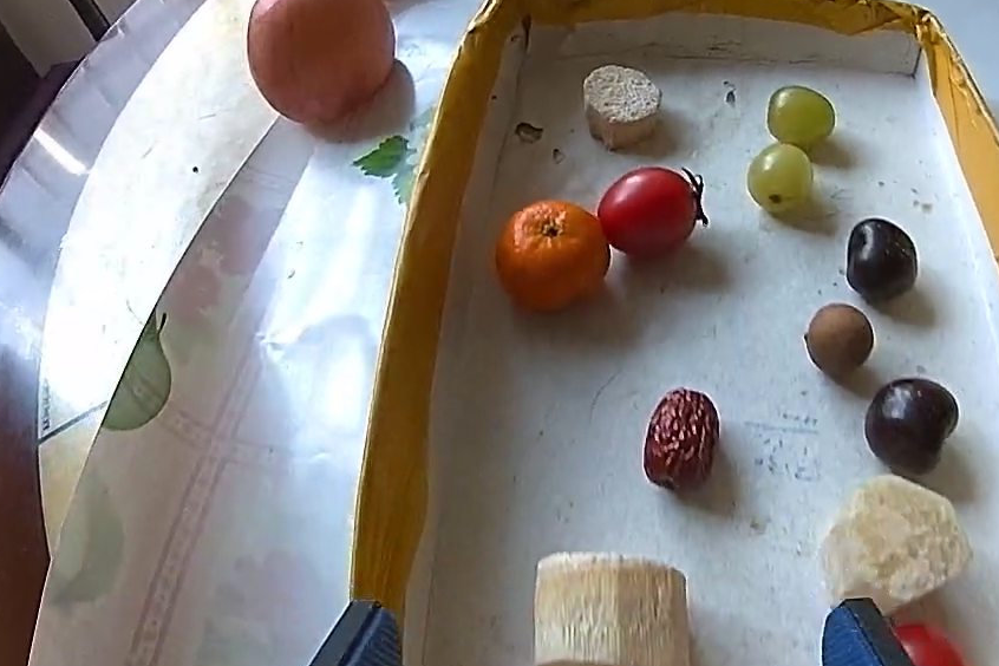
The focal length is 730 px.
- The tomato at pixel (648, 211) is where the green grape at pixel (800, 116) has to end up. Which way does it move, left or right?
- Left.
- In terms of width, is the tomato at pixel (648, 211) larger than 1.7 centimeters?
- Yes.
